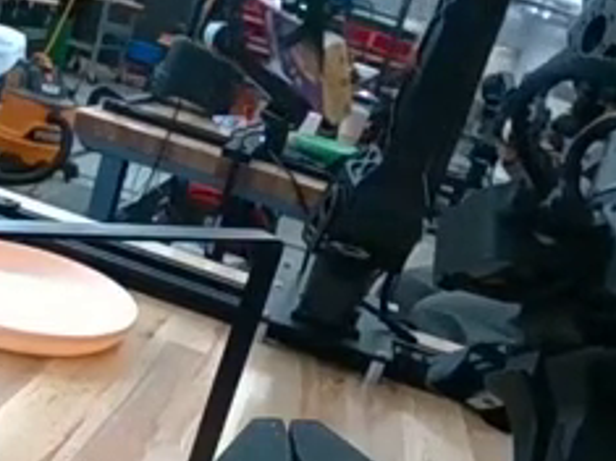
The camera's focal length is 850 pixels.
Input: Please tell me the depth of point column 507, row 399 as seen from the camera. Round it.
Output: 37 centimetres or so.
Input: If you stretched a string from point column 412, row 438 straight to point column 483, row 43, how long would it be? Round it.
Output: Straight line: 30 centimetres.
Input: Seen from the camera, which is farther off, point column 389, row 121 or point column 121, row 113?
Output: Point column 121, row 113 is more distant.
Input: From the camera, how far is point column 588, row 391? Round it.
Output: It's roughly 33 centimetres from the lens.
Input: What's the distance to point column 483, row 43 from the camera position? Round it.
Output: Its depth is about 67 centimetres.
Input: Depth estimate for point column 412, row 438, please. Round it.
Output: 66 centimetres or so.
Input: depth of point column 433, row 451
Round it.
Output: Roughly 65 centimetres from the viewpoint.
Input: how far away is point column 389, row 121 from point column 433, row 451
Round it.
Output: About 27 centimetres apart.
